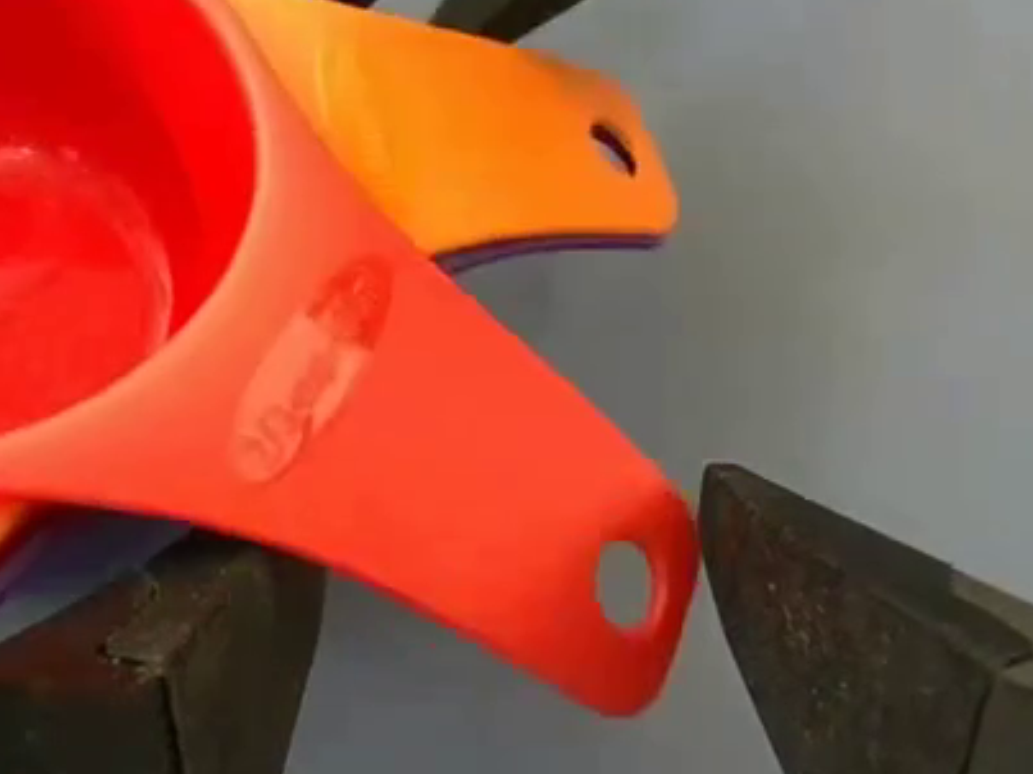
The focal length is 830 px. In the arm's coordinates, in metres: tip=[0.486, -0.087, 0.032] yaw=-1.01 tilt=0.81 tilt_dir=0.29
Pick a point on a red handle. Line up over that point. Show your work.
Red handle: pixel (462, 462)
Where the gripper would land: (519, 499)
Error right in the image ≈ -0.015 m
Error up in the image ≈ -0.003 m
Image right, in the arm's axes = (cos(yaw), sin(yaw)) = (cos(-1.01), sin(-1.01)) = (0.532, -0.847)
Image up, in the arm's axes = (-sin(yaw), cos(yaw)) = (0.847, 0.532)
Move = error right × image right + error up × image up = -0.015 × (0.532, -0.847) + (-0.003) × (0.847, 0.532) = (-0.011, 0.011) m
Target = tip + move = (0.486, -0.087) + (-0.011, 0.011) = (0.475, -0.076) m
Distance to move = √((-0.011)² + 0.011²) = 0.016 m
Lined up already (within 0.02 m)? 0.016 < 0.02, so yes
